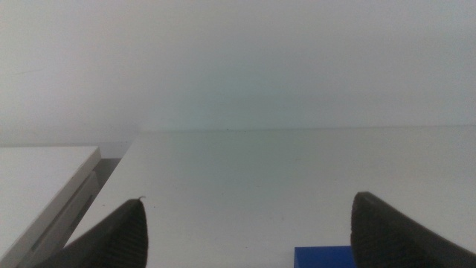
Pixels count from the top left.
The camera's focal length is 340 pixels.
Horizontal and vertical move so the jaws point at the blue block? Use a full sentence.
For the TCP to aim directly at the blue block, the required in-plane correction is 2.5 in right and 5.3 in down.
Measure how far the white slab at pixel column 250, row 192 is from the gripper's fingertips. Use a full sentence.
The white slab at pixel column 250, row 192 lies roughly 14.0 in from the fingertips.
Suppose you drive the end effector forward by 2 in. Would you still come up short of the blue block?
Yep
